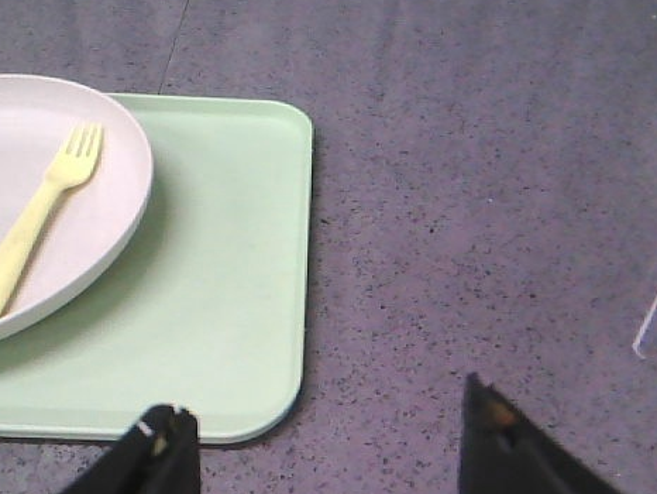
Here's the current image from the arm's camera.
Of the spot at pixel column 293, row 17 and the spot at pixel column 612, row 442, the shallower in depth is the spot at pixel column 612, row 442.
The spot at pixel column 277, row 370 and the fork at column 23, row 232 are 6.7 inches apart.
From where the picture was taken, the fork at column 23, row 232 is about 15.2 inches away.
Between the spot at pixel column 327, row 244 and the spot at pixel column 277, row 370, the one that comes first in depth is the spot at pixel column 277, row 370.
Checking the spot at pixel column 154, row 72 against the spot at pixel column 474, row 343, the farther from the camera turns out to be the spot at pixel column 154, row 72.
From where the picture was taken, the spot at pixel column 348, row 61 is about 21.7 inches away.
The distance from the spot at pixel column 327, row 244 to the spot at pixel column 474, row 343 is 4.0 inches.
